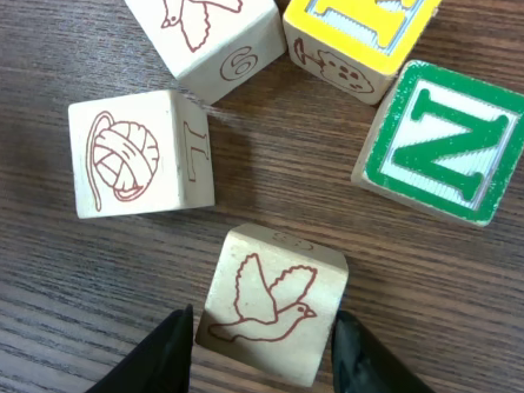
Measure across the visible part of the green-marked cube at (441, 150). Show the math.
True size ≈ 3.0 cm
Edge pixels: (419, 207), (471, 78)
Size in the image = √((471 − 419)² + (207 − 78)²) = 139 px
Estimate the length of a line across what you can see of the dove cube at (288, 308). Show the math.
True size ≈ 3.0 cm
Edge pixels: (212, 282), (332, 323)
Size in the image = √((332 − 212)² + (323 − 282)²) = 127 px
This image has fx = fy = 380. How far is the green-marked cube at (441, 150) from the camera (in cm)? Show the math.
Distance from the camera = focal length × true size / size in the image = 380 × 3.0 / 139 = 8.2 cm
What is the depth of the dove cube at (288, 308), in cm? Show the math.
Distance from the camera = focal length × true size / size in the image = 380 × 3.0 / 127 = 9.0 cm
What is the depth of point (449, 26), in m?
0.112
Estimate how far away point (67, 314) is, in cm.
13.1
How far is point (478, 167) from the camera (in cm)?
8.2
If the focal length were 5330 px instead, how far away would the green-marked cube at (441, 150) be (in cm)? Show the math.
Distance from the camera = focal length × true size / size in the image = 5330 × 3.0 / 139 = 115.0 cm
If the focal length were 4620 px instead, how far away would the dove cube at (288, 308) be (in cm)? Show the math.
Distance from the camera = focal length × true size / size in the image = 4620 × 3.0 / 127 = 109.1 cm
